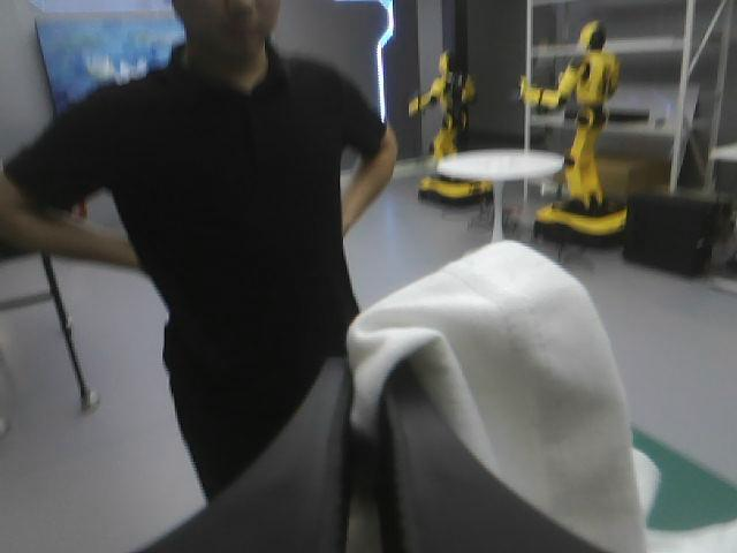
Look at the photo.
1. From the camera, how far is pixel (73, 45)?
365.3cm
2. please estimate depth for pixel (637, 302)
279.3cm
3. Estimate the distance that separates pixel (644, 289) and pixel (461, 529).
318.6cm
